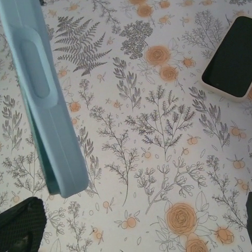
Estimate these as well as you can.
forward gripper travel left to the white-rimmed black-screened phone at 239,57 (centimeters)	29.5
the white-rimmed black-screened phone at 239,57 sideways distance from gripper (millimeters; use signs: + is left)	-141
